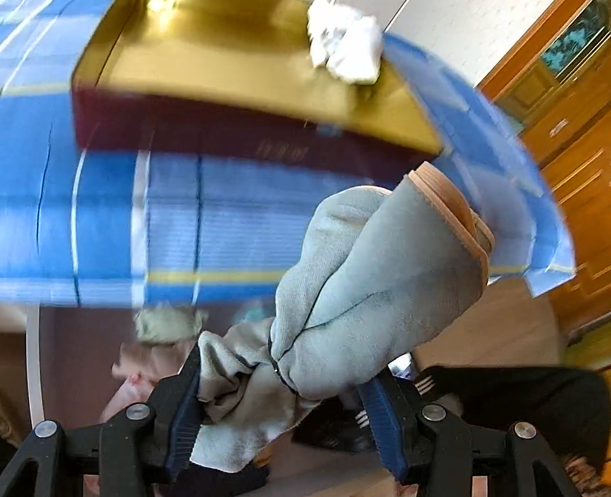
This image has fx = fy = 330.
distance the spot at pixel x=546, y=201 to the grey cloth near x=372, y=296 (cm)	69
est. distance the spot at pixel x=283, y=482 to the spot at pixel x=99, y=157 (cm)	42
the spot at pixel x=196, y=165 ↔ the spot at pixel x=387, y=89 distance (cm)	22
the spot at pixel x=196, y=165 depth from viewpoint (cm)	20
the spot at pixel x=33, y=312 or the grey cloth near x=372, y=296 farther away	spot at pixel x=33, y=312
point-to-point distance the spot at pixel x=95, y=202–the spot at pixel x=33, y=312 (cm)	23
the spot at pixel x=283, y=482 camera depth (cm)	35
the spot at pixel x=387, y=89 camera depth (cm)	31
